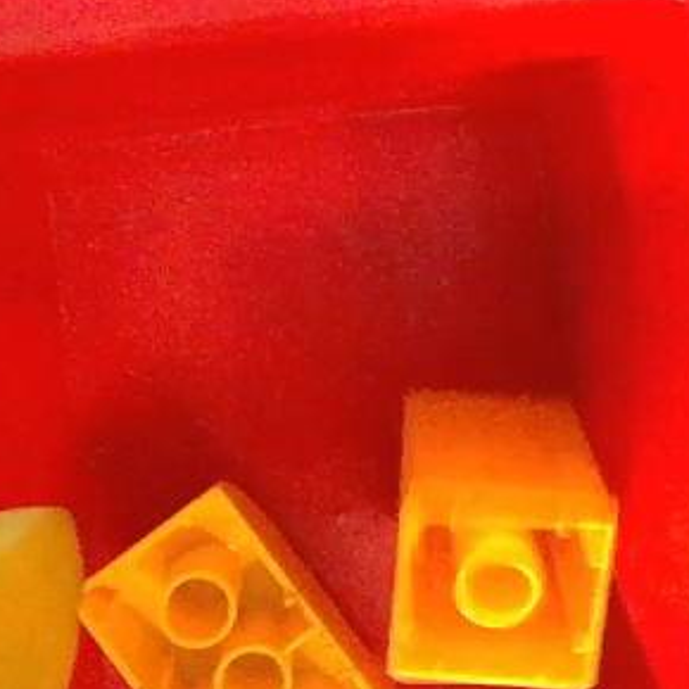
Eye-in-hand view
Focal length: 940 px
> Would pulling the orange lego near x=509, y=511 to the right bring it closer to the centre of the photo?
no
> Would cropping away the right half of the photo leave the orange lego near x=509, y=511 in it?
no
